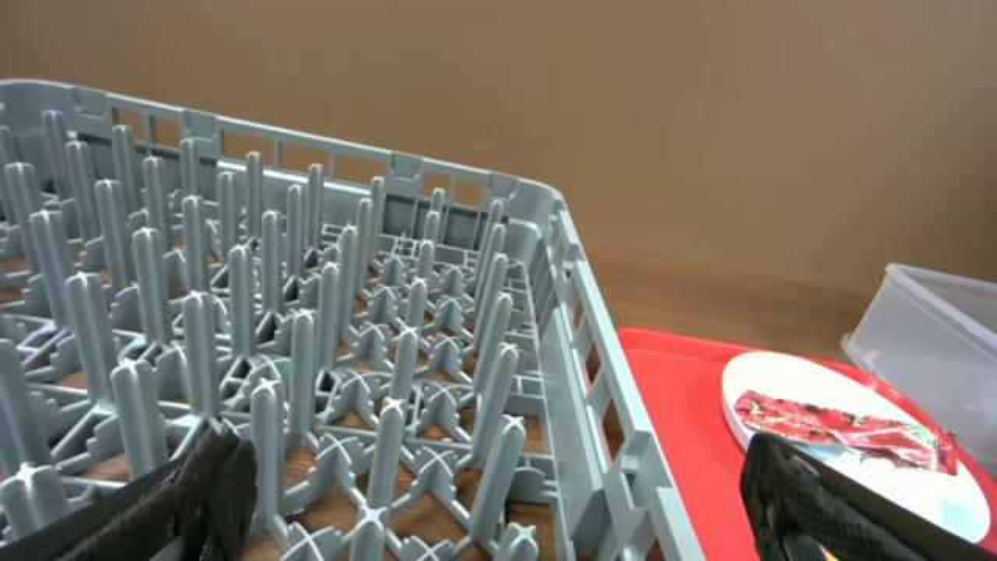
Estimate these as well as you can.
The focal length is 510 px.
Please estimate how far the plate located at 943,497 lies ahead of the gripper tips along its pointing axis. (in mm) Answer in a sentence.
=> Ignoring sideways offset, the plate located at 943,497 is ahead of the fingertips along the gripper's pointing direction by 176 mm.
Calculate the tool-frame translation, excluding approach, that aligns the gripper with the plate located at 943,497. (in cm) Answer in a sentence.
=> The alignment correction needed for the plate located at 943,497 in the gripper's own frame is 31 cm to the right and 21 cm down.
